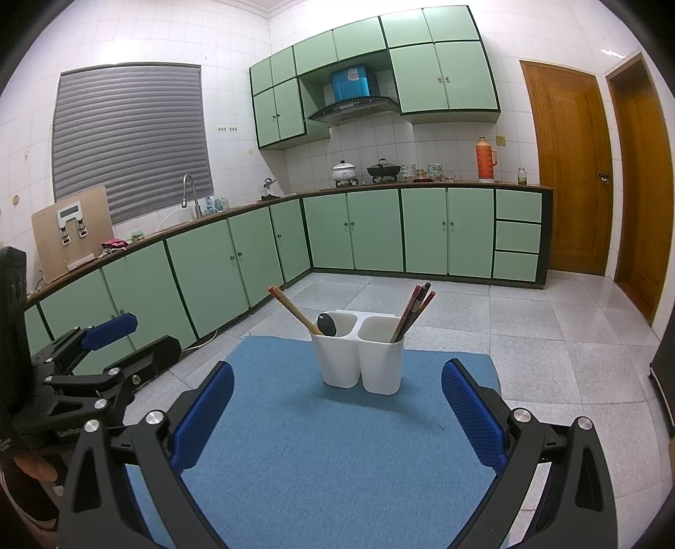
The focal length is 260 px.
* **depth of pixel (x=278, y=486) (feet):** 0.9
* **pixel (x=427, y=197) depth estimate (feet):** 5.9
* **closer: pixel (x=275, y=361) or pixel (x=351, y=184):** pixel (x=275, y=361)
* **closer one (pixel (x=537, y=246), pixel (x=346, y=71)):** pixel (x=537, y=246)
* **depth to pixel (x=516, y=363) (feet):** 3.3
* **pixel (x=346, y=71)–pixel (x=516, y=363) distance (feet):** 8.6
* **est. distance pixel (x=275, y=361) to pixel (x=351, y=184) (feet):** 6.9
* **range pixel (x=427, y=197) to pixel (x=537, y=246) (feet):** 3.1
